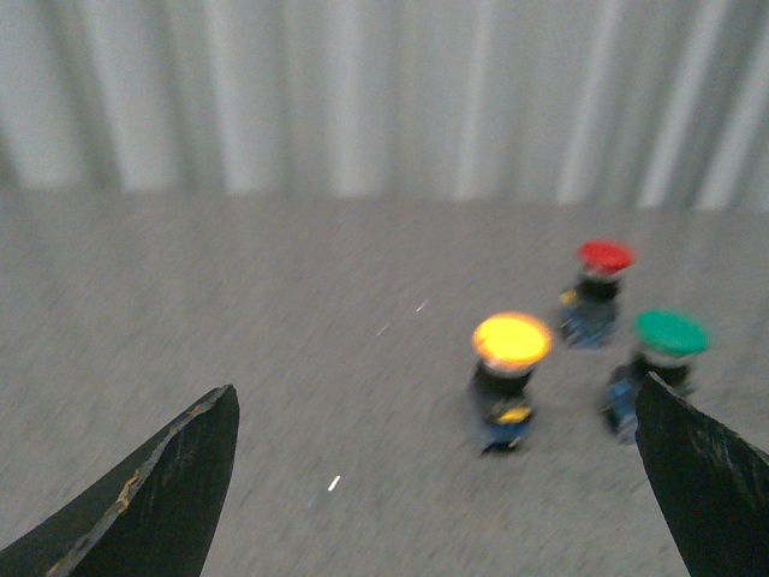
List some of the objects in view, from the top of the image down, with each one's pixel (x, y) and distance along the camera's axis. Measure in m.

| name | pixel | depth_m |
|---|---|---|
| jar with red lid | [589, 313] | 0.354 |
| jar with yellow lid | [510, 345] | 0.250 |

